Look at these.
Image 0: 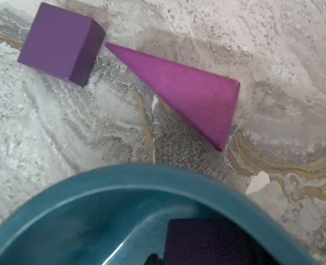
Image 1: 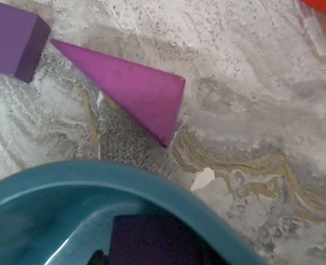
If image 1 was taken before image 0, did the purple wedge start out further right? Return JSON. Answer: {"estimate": "no"}
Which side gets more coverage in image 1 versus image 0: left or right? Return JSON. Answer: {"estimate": "right"}
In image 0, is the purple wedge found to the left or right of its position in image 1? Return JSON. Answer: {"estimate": "right"}
